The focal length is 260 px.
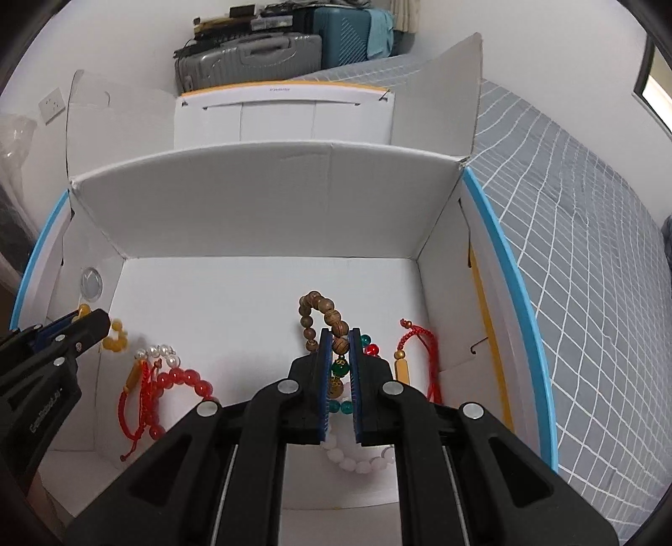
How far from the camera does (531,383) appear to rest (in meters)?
0.090

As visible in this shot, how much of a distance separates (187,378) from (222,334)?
1.93 inches

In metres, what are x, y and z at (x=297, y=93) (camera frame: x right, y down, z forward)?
(-0.068, -0.264, 0.308)

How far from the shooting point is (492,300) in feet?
0.420

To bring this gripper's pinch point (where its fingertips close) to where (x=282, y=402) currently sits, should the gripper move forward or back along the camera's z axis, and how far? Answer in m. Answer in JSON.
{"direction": "back", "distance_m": 0.061}

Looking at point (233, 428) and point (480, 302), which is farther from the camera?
point (480, 302)

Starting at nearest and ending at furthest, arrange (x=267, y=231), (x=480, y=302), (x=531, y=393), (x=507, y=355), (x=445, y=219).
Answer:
(x=531, y=393) < (x=507, y=355) < (x=480, y=302) < (x=445, y=219) < (x=267, y=231)

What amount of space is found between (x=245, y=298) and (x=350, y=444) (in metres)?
0.149

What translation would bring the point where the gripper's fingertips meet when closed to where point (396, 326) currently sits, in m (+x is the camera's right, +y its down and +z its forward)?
(0.045, 0.009, 0.087)

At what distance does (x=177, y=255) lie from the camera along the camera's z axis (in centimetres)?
22.7

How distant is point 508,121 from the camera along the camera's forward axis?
0.594 meters

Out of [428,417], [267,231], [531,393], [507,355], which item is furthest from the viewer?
[267,231]

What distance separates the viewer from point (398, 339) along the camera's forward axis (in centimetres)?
21.0

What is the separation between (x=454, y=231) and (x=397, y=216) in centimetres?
4.8

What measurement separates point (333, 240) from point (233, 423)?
18.1 centimetres

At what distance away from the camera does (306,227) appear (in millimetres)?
209

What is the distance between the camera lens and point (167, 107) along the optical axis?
26.4cm

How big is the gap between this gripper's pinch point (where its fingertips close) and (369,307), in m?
0.097

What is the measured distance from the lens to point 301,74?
0.654 meters

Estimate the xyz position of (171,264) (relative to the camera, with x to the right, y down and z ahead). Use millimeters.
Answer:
(-178, -9, 225)

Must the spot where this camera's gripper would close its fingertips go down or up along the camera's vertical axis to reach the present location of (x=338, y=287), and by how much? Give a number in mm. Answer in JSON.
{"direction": "up", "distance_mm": 25}

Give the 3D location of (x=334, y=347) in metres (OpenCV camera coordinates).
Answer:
(-0.004, 0.033, 0.114)

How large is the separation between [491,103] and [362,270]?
2.799 ft

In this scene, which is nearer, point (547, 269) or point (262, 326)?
point (262, 326)

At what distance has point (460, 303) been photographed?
16.8cm

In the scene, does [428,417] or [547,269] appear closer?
[428,417]

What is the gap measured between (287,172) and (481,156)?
0.456 metres
